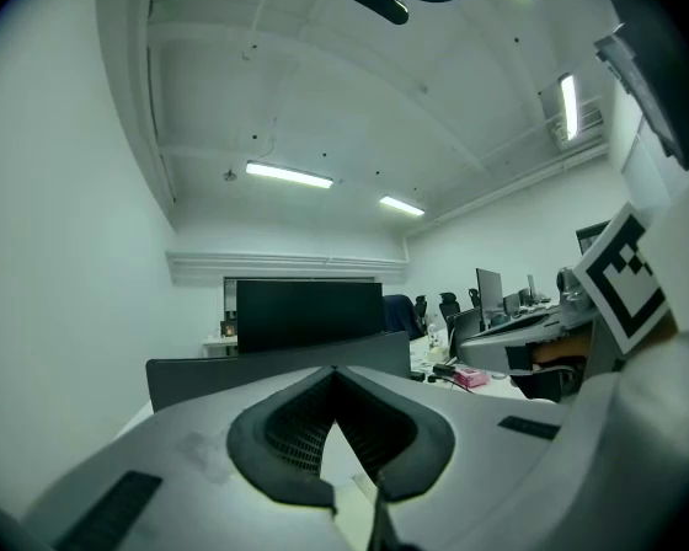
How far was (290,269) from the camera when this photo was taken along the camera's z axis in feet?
11.449

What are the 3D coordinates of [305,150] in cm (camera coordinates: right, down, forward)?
(-56.5, -191.6, 247.7)

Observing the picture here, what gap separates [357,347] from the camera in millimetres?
563

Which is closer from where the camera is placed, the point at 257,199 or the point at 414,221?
the point at 257,199

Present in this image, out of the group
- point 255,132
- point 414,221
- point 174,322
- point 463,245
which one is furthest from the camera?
point 414,221

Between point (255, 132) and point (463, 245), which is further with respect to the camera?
point (463, 245)

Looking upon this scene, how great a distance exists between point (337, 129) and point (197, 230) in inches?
109.07

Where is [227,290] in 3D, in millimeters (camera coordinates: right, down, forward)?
(-2146, 283, 3005)

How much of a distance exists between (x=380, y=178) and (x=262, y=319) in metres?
3.584

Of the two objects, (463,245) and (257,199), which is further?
(463,245)

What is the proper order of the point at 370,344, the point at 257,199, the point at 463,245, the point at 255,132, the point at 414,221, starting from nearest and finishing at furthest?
the point at 370,344 < the point at 255,132 < the point at 257,199 < the point at 463,245 < the point at 414,221

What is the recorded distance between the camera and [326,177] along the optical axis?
7.939ft

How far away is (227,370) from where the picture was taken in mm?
361

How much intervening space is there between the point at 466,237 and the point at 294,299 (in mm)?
4216

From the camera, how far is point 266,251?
314.0 cm

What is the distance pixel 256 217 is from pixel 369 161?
2271 mm

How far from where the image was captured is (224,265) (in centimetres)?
283.7

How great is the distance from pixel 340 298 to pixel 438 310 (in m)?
4.056

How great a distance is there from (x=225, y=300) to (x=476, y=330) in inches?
140.02

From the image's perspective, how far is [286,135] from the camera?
2.148 metres

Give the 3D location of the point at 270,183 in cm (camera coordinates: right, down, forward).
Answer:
(-129.3, -163.1, 291.7)

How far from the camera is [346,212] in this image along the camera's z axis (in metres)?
4.171

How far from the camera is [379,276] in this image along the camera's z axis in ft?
15.458
